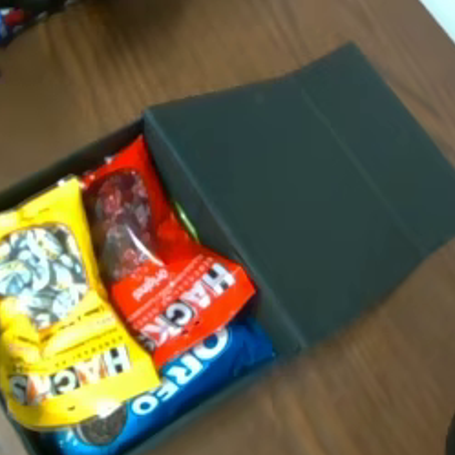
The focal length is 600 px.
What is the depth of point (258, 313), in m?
0.41
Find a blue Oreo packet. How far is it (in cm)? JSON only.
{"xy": [234, 349], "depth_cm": 41.9}
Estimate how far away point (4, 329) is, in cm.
40.7
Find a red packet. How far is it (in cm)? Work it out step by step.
Position in the image: (181, 289)
Edge pixels: (98, 170), (210, 333)
Span in the image = √((210 - 98)² + (333 - 170)²) = 198 px
Real span ≈ 14.0 cm
Depth = focal length × real span / span in the image = 600 × 14.0 / 198 = 42.4 cm
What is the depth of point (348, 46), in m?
0.56
